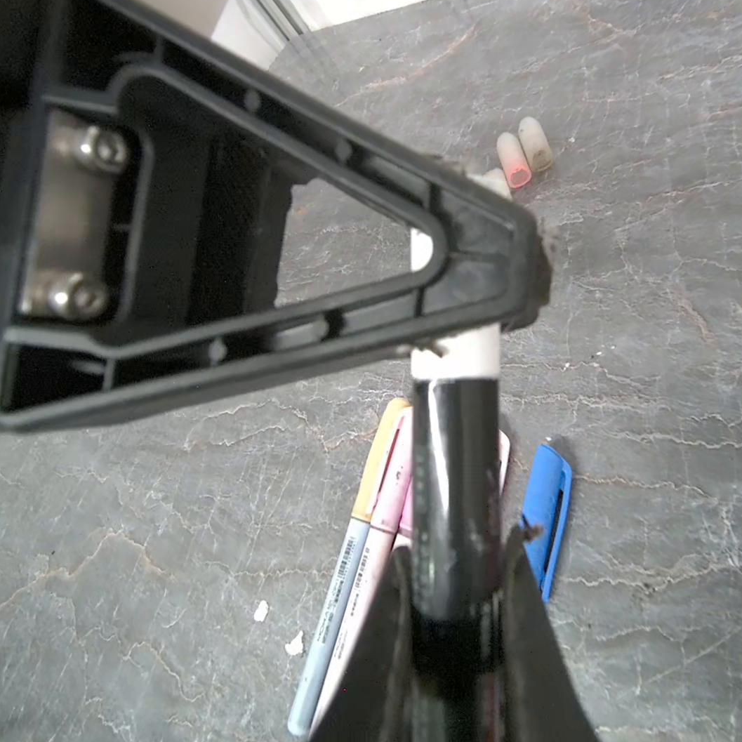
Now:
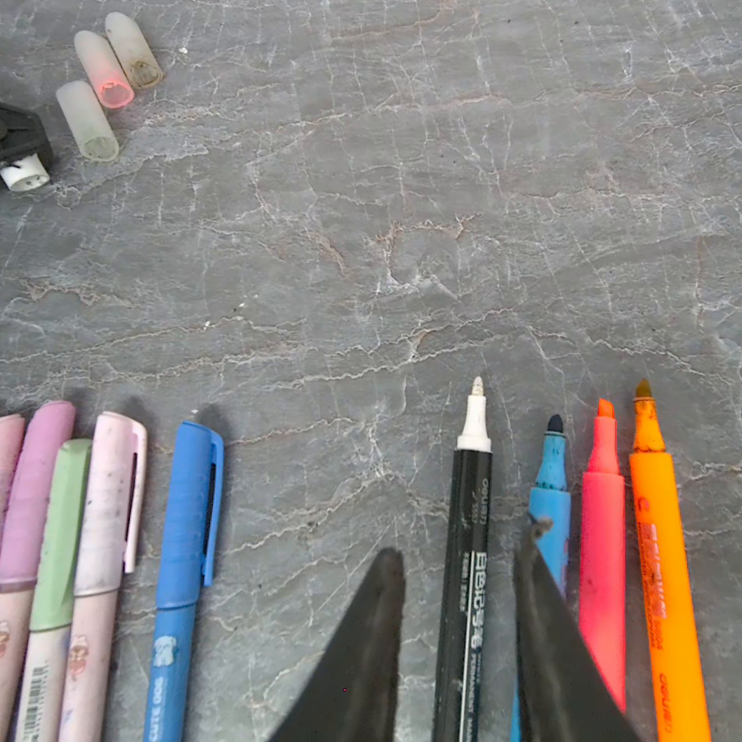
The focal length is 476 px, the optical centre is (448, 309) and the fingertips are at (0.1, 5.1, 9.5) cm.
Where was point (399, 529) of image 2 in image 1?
out of view
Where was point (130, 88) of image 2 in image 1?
[529, 171]
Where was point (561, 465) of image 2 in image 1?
out of view
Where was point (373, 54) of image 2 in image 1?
out of view
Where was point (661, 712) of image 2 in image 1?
out of view
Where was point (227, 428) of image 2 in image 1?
[574, 462]
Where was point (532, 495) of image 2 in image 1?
out of view
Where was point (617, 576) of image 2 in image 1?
out of view
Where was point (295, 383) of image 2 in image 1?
[643, 437]
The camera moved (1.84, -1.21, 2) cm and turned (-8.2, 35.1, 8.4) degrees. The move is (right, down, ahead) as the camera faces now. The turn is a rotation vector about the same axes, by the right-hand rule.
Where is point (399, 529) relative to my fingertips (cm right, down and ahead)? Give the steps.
In image 1: out of view, so can't triangulate
Depth ≈ 18.1 cm
Right of the camera ≈ -1.9 cm
Down from the camera ≈ 7.8 cm
Offset = (right, down, depth) - fingertips = (-1.9, 7.8, 18.1) - (0.1, 5.1, 9.5) = (-2.0, 2.7, 8.6) cm
Between the fingers? no
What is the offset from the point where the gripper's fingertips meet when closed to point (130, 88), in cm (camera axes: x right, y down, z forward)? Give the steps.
In image 1: (529, 171)
Lens distortion: small, but non-square pixels can throw off triangulation
Depth ≈ 23.9 cm
Right of the camera ≈ -16.1 cm
Down from the camera ≈ -10.4 cm
Offset = (right, down, depth) - fingertips = (-16.1, -10.4, 23.9) - (0.1, 5.1, 9.5) = (-16.2, -15.5, 14.4) cm
Between the fingers? no
